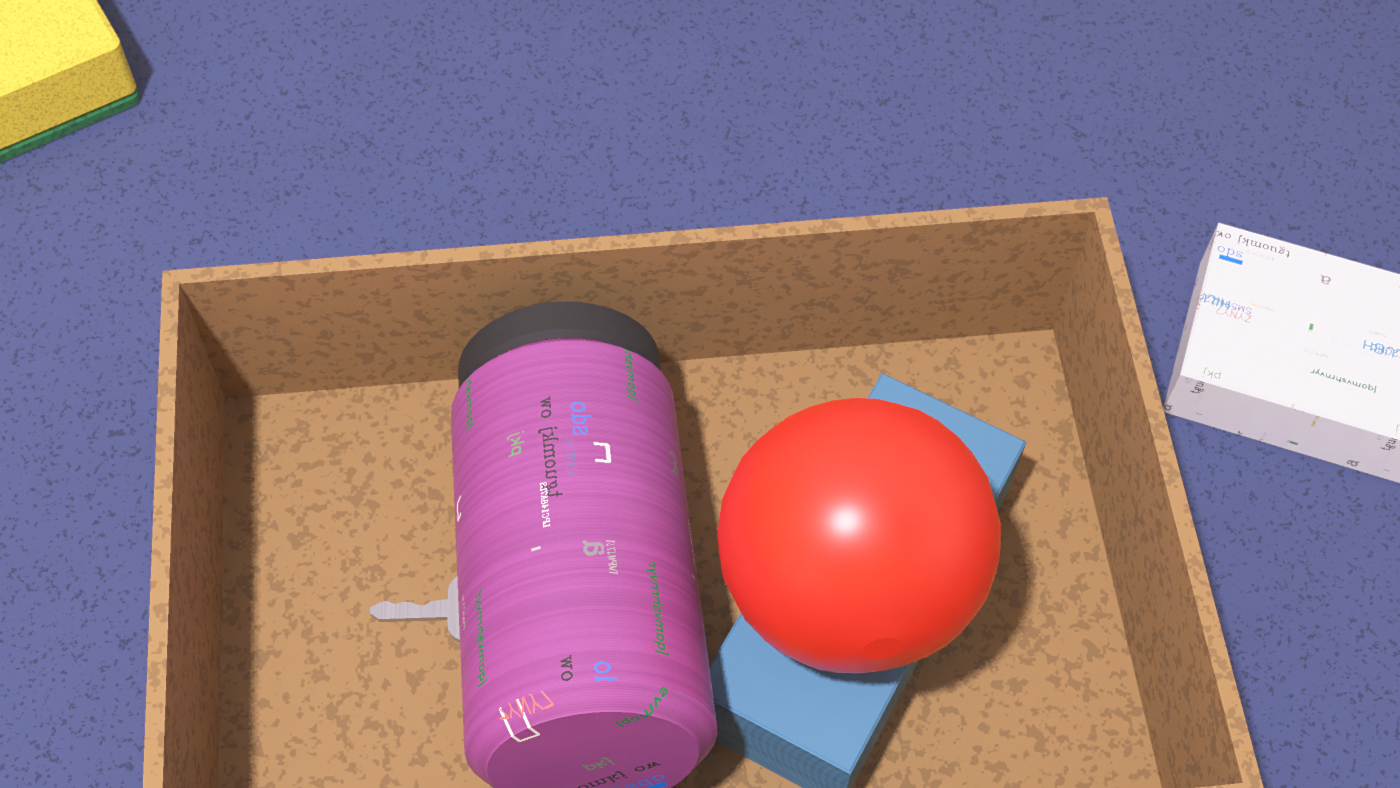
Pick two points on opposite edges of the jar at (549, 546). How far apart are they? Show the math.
Physical size ~ 6.9 cm
Endpoints: (456, 550), (692, 541)
Size in pixels = sqrt((692 - 456)**2 + (550 - 541)**2) = 236 px
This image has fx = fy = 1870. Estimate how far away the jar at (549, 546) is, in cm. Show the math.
Distance from the camera = focal length * physical size / size in pixels = 1870 * 6.9 / 236 = 54.7 cm
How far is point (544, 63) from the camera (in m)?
0.72
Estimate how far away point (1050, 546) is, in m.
0.62
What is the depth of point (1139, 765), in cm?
58.5
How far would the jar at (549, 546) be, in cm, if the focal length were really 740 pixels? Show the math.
Distance from the camera = focal length * physical size / size in pixels = 740 * 6.9 / 236 = 21.6 cm
